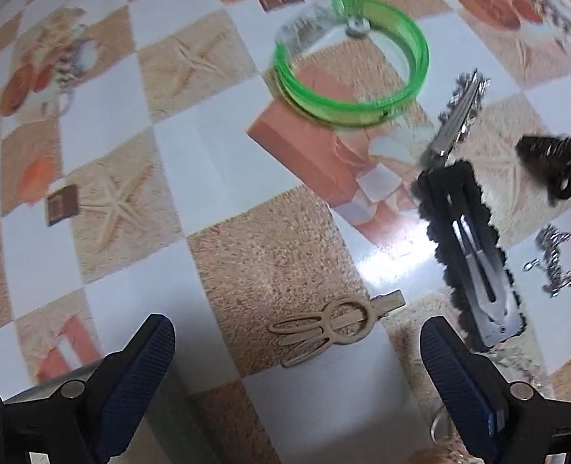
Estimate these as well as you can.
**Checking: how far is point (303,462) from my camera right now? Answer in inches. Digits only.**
4.9

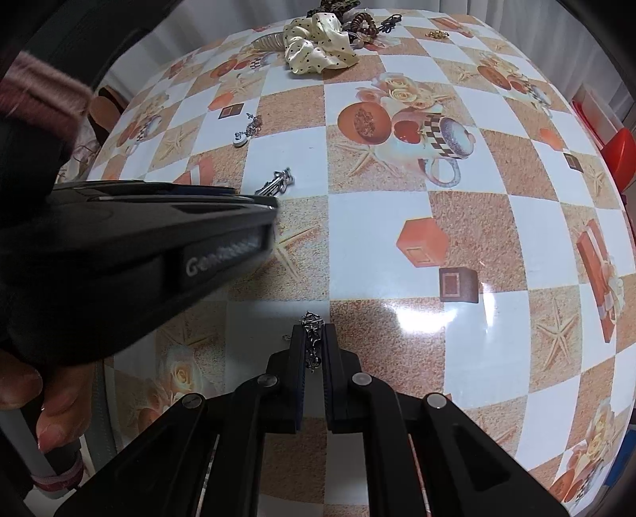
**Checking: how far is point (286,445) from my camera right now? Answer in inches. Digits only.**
4.6

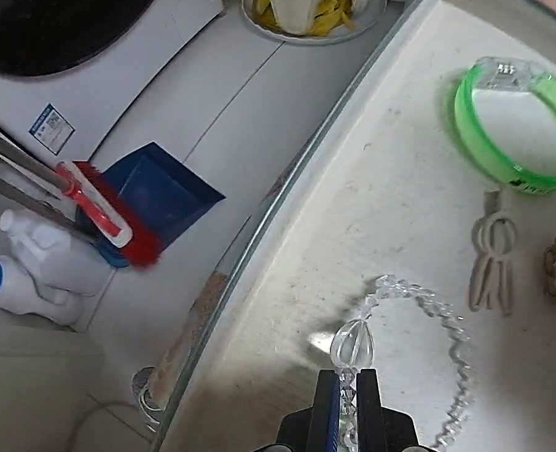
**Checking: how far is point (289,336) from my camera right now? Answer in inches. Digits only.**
5.6

